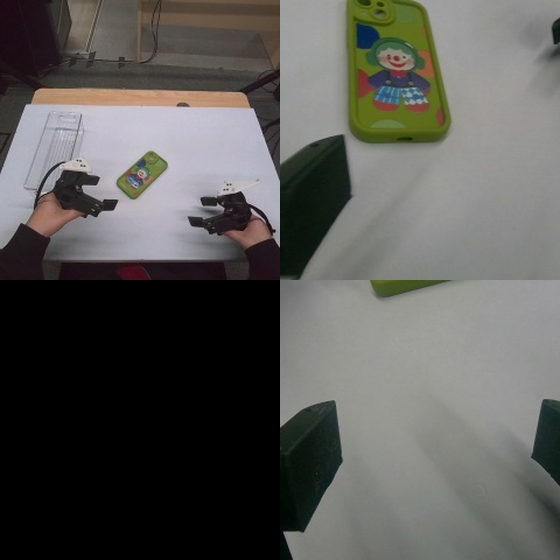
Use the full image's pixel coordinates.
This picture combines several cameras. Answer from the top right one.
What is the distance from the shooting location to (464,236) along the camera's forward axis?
17.1 cm

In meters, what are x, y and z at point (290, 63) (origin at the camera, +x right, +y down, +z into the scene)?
(-0.098, -0.058, 0.202)

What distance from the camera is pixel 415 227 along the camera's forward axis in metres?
0.167

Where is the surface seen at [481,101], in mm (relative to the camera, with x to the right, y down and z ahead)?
(58, -37, 233)

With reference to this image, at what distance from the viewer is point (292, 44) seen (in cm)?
21.1

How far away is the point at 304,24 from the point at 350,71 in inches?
2.68

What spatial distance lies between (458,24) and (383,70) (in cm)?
12.3

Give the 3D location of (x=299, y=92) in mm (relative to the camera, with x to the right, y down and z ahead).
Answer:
(-86, -34, 193)

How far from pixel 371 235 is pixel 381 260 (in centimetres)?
1.6

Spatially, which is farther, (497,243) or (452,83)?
(452,83)

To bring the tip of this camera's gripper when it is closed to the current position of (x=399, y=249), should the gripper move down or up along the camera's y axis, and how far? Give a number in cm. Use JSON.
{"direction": "down", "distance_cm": 6.6}

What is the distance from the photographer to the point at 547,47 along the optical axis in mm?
301

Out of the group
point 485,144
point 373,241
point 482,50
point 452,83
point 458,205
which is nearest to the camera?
point 373,241

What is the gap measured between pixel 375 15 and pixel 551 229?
235 mm

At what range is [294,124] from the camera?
0.594 feet

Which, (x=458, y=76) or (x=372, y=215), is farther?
(x=458, y=76)

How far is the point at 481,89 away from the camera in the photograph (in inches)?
9.43

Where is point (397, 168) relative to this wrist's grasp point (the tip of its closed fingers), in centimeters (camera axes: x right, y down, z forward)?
(-3.7, 1.8, 7.3)

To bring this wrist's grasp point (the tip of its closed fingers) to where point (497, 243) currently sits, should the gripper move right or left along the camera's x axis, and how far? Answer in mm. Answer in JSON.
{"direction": "right", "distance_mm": 33}

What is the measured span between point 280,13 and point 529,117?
0.237 meters

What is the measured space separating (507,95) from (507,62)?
0.155ft

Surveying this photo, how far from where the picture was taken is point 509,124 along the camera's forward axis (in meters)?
0.228

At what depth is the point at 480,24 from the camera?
28.7cm

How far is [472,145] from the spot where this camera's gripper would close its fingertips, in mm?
100

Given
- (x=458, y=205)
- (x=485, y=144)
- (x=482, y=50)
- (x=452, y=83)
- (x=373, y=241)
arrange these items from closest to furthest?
(x=373, y=241) < (x=458, y=205) < (x=485, y=144) < (x=452, y=83) < (x=482, y=50)

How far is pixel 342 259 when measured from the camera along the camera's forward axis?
15.0cm

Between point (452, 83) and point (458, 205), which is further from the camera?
point (452, 83)
